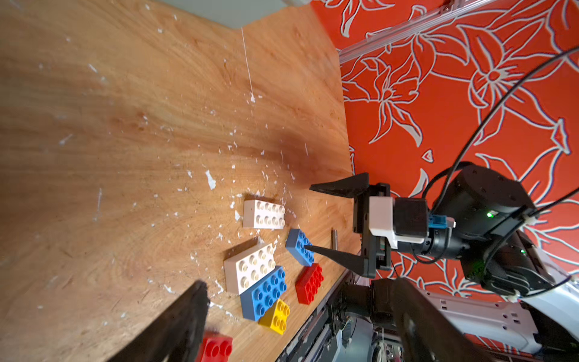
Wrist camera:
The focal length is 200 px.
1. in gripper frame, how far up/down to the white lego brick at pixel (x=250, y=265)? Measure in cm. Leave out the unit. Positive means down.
10.0
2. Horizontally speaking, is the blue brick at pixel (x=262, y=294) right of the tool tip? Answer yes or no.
No
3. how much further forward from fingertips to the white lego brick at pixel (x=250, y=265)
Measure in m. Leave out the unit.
0.098
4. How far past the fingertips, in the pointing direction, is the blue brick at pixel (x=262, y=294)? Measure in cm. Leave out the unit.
8.8
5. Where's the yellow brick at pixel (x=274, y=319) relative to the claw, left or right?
left
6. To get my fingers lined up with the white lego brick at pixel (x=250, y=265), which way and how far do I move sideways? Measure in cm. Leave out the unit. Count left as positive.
4.7
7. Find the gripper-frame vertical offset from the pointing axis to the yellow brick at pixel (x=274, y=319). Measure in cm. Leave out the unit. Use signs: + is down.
17.4
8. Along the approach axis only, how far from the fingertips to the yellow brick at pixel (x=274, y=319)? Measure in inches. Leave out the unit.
3.4
